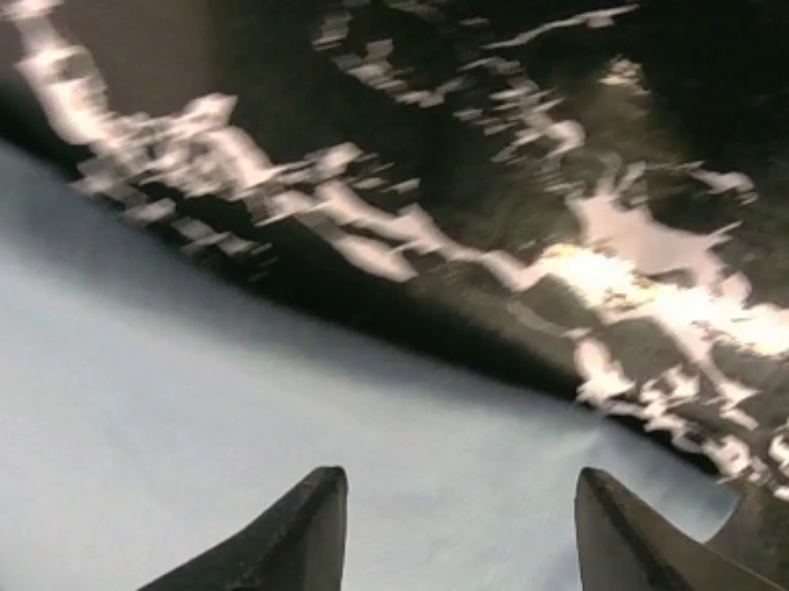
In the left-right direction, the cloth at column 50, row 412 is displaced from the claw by 13.1 cm left.
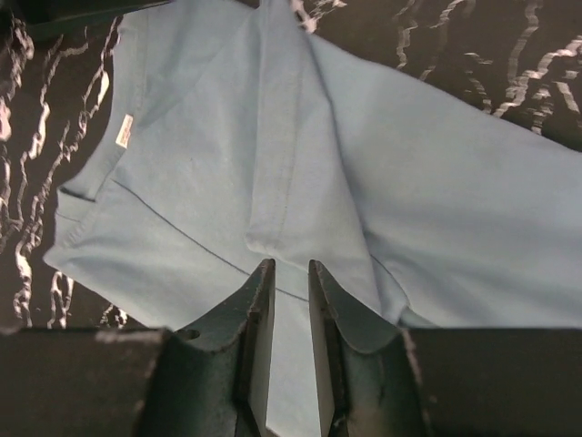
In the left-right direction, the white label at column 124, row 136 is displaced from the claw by 13.7 cm left.
